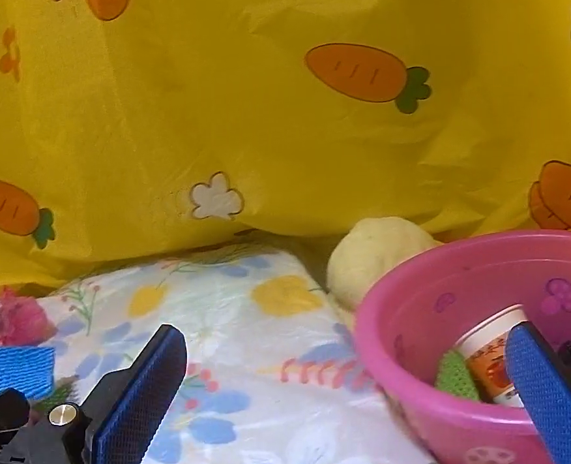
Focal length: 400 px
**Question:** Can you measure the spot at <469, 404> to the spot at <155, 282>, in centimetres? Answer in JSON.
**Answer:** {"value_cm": 42.8}

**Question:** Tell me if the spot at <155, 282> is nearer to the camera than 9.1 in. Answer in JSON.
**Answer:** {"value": false}

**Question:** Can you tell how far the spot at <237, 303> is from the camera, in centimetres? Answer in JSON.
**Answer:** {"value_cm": 42.3}

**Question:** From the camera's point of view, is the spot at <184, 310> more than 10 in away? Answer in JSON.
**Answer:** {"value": true}

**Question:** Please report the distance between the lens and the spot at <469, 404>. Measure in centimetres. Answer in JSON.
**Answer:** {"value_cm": 15.9}

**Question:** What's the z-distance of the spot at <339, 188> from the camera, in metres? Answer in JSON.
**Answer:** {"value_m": 0.538}

